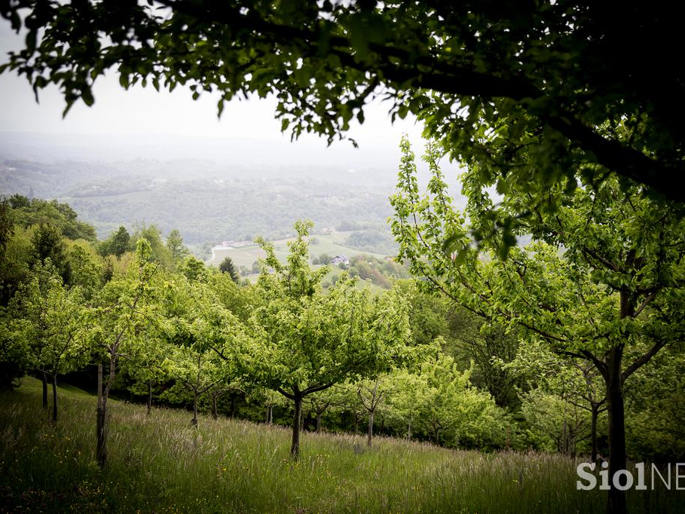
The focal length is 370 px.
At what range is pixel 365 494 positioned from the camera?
8.47 m

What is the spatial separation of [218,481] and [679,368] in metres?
16.6

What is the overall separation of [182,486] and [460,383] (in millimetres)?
17340

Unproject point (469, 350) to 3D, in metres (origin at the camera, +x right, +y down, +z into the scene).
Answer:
(11.73, 8.67, 33.98)

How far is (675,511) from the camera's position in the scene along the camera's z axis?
6.79 m

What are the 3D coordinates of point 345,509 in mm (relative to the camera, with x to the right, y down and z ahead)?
(75, 5191, 7695)

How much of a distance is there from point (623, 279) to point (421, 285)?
3.19 meters

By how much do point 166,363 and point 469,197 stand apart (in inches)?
441

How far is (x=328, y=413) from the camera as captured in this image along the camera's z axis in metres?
29.7

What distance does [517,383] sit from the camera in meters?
31.2

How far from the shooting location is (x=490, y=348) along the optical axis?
3196cm

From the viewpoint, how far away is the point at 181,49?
294cm

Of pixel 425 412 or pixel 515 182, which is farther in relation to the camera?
pixel 425 412

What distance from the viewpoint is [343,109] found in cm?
280

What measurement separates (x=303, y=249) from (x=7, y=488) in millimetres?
7800

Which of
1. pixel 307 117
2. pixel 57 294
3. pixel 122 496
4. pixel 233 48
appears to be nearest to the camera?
pixel 233 48

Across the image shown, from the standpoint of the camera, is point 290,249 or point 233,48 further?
point 290,249

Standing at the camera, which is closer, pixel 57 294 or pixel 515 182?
pixel 515 182

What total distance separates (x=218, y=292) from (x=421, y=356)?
29.5m

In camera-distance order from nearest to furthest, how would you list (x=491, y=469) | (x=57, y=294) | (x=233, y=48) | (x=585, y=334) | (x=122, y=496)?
(x=233, y=48)
(x=585, y=334)
(x=122, y=496)
(x=491, y=469)
(x=57, y=294)

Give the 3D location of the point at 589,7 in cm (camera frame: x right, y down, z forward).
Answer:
(205, -207, 300)

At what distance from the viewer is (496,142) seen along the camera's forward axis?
344 cm

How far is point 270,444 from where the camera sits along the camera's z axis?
503 inches
